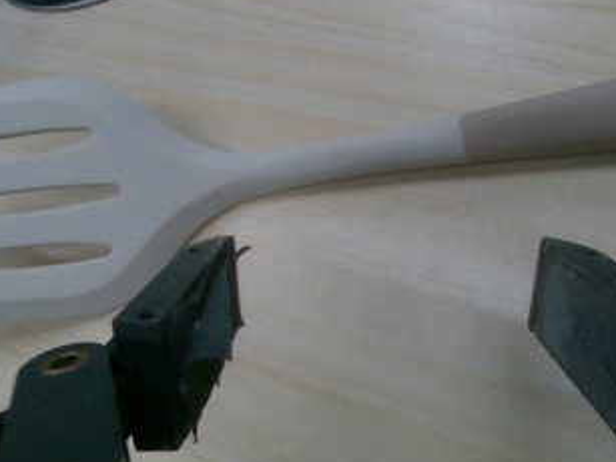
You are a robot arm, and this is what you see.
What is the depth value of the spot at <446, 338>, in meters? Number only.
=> 0.127
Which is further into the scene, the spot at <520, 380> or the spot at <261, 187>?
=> spot at <261, 187>
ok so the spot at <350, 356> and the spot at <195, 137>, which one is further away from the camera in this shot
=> spot at <195, 137>
